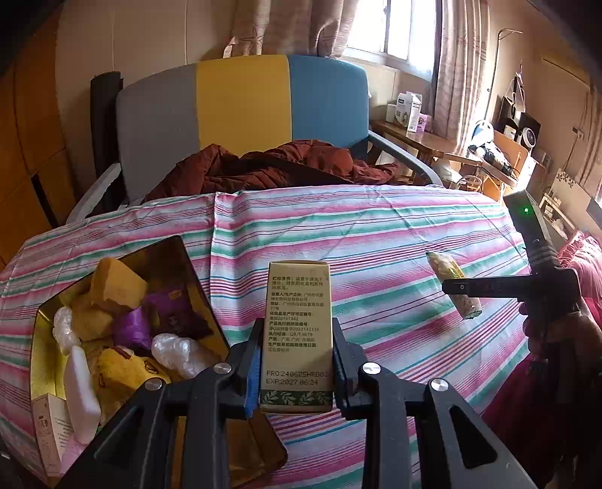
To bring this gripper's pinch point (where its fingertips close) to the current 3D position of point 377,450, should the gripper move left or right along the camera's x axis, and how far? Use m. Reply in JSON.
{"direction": "right", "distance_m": 0.022}

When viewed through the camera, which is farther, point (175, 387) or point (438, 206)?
point (438, 206)

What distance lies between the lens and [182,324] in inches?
8.49

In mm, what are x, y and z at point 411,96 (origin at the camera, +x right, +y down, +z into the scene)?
(633, -912, 906)

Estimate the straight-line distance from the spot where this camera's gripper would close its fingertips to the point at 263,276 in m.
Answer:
0.167

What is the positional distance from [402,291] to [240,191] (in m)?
0.365

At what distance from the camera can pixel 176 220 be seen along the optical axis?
37.4 cm

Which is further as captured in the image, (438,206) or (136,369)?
(438,206)

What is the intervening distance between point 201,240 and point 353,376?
322 mm

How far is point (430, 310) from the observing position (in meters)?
0.269

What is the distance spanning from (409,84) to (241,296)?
161.1 centimetres

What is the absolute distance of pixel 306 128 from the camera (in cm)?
85.3

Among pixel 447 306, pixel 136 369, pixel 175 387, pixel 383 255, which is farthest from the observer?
pixel 383 255

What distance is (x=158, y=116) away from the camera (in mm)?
669

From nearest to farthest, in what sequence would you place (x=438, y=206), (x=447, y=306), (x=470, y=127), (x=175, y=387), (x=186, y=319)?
1. (x=175, y=387)
2. (x=186, y=319)
3. (x=447, y=306)
4. (x=438, y=206)
5. (x=470, y=127)

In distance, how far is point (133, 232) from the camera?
35.5 centimetres

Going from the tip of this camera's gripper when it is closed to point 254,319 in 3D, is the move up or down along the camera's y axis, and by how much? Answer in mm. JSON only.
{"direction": "down", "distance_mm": 29}

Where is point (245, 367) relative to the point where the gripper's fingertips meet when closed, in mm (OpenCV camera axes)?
(-19, 4, -51)

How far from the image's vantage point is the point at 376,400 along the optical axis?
63 mm

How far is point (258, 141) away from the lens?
0.846 metres

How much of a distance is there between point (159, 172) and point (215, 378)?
1.006 meters

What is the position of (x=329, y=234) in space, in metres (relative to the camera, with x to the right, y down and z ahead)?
(0.053, -0.045, 0.365)

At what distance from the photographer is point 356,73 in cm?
76.6

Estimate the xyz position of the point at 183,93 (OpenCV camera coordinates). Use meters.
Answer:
(-0.445, -0.668, 0.651)

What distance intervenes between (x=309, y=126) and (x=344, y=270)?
2.602ft

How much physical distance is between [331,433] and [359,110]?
3.681 ft

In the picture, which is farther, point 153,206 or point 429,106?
point 429,106
